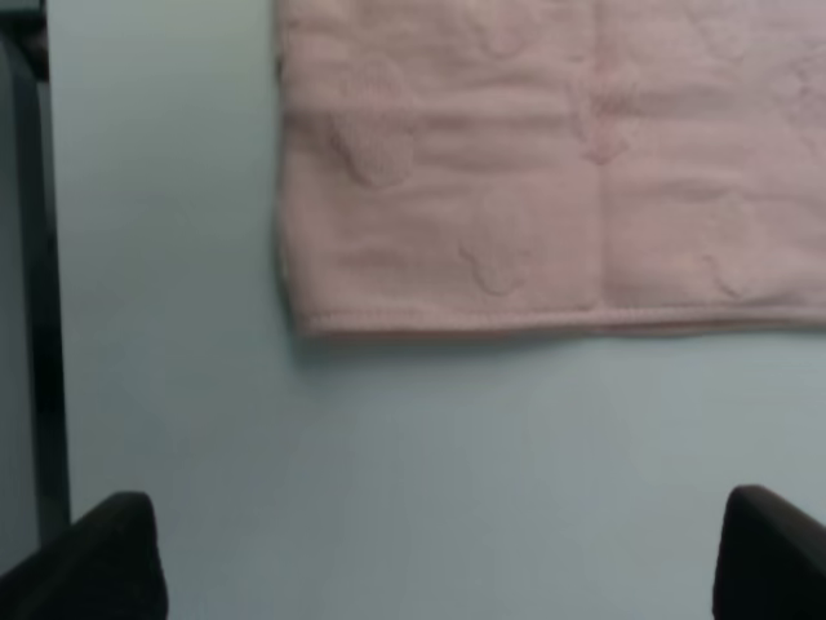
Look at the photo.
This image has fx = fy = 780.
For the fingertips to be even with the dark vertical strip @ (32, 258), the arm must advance 161 mm.
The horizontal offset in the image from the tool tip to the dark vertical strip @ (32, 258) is 135 mm left.
